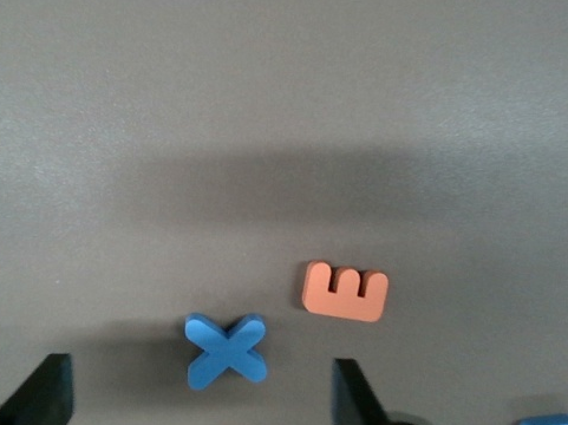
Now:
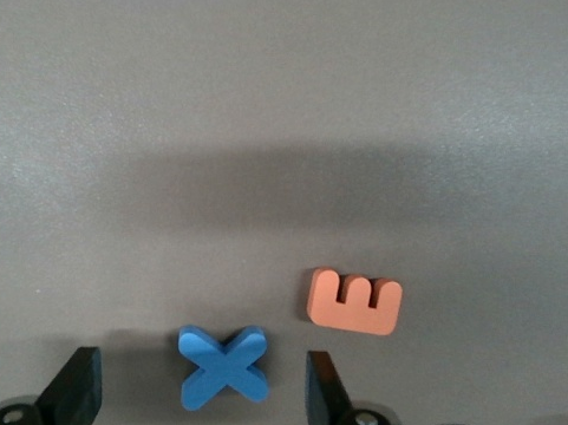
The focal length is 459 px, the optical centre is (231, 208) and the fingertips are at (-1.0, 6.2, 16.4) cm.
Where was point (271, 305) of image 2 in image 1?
[269, 294]
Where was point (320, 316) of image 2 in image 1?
[313, 305]
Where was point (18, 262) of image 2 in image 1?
[39, 256]
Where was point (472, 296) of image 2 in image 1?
[454, 287]
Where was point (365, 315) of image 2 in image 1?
[354, 304]
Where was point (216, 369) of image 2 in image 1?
[219, 352]
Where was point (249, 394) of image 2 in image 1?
[249, 375]
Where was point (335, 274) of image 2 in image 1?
[328, 266]
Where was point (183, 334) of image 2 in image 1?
[189, 321]
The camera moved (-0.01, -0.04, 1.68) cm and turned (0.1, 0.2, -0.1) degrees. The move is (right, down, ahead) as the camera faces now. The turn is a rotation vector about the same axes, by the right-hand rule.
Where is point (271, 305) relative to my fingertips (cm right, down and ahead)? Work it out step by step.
In image 1: (269, 294)
Lens distortion: small
Without the rotation = (269, 294) rotated by (-0.1, -0.2, 0.1) degrees = (267, 295)
Shift in y = 295 − 305 = -10 px
Pixels from centre = 295 − 208 = 87 px
Depth = (focal length × move down − pixels from centre × move ahead) / shift = (459 × (-0.04) − 87 × 1.68) / (-10) = (-18.36 − 146.16) / (-10) = -164.52 / (-10) = 16.5 cm
Right of the camera = (x − centre x) × depth / focal length = (271 − 231) × 16.5 / 459 = 1.4 cm
Down from the camera = (y − centre y) × depth / focal length = (305 − 208) × 16.5 / 459 = 3.5 cm
Offset = (right, down, depth) − fingertips = (1.4, 3.5, 16.5) − (-1.0, 6.2, 16.4) = (2.4, -2.7, 0.1) cm
Between the fingers? no
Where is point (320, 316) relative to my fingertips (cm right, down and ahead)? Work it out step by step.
In image 1: (313, 305)
Lens distortion: small, but the point shifts too little to triangulate reliably
Depth ≈ 16.5 cm
Right of the camera = (x − centre x) × depth / focal length = (320 − 231) × 16.5 / 459 = 3.2 cm
Down from the camera = (y − centre y) × depth / focal length = (316 − 208) × 16.5 / 459 = 3.9 cm
Offset = (right, down, depth) − fingertips = (3.2, 3.9, 16.5) − (-1.0, 6.2, 16.4) = (4.2, -2.3, 0.1) cm
Between the fingers? no
